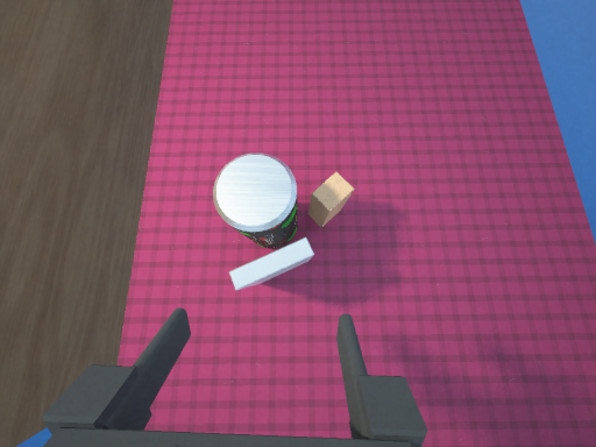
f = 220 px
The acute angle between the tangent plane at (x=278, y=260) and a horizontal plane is 0°.
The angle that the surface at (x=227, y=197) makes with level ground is 0°.
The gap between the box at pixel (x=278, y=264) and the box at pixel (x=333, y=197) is 0.037m.
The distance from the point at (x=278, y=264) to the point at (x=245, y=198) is 0.058m.
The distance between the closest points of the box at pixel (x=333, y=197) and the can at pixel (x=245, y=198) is 0.016m.
